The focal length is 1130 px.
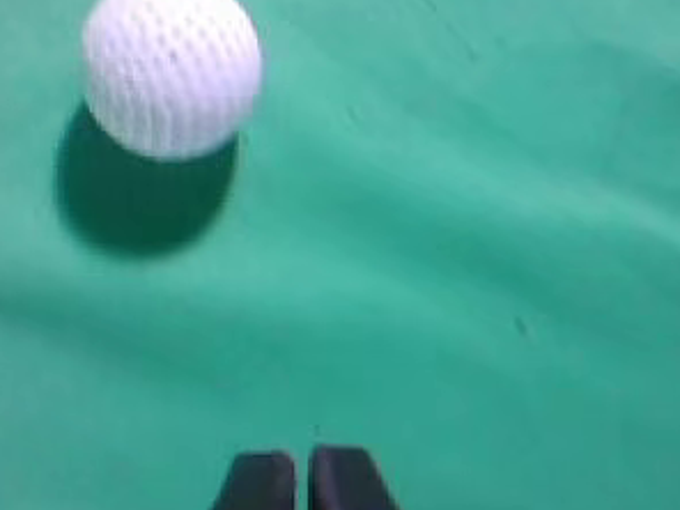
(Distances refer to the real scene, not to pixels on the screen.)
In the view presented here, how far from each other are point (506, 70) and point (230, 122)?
0.250ft

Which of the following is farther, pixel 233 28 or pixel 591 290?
pixel 591 290

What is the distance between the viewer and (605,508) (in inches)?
10.25

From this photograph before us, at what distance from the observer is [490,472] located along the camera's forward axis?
0.849 ft

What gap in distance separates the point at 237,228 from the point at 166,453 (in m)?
0.05

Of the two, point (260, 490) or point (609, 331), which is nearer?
point (260, 490)

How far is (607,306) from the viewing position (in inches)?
10.58

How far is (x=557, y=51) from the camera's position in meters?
0.28

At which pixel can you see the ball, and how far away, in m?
(171, 63), 0.226 m

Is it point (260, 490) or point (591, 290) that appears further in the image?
point (591, 290)

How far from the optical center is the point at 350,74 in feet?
0.89

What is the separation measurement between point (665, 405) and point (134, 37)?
14.6 centimetres

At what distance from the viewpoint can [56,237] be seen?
0.26 meters

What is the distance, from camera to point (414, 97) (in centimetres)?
27.3

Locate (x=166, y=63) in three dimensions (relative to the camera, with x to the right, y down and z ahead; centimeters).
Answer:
(-3.5, -3.9, 22.5)

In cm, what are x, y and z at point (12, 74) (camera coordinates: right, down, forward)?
(-7.7, -4.2, 26.2)

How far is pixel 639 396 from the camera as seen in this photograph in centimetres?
26.6

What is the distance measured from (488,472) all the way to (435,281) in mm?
45
